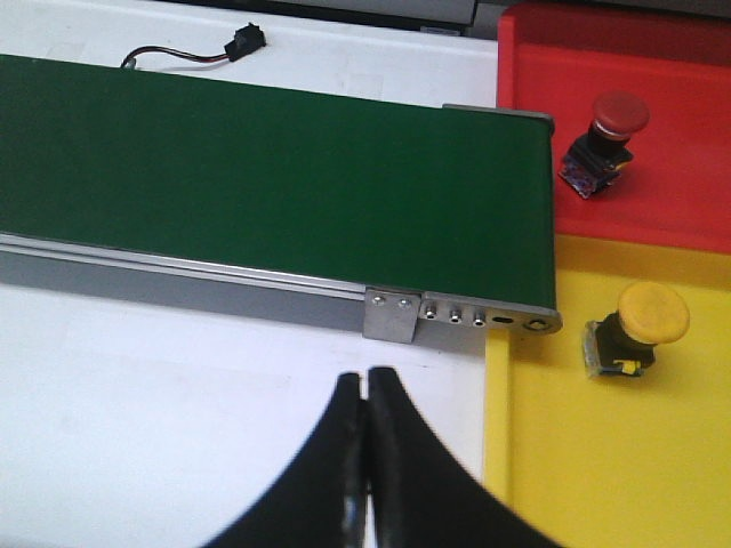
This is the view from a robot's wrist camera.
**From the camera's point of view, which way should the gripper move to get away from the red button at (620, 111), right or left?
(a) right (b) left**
b

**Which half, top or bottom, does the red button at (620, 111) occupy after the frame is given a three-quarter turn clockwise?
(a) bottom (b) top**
b

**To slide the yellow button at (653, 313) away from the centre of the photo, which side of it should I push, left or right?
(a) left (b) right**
a

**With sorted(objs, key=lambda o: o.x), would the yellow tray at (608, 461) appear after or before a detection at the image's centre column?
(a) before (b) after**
b

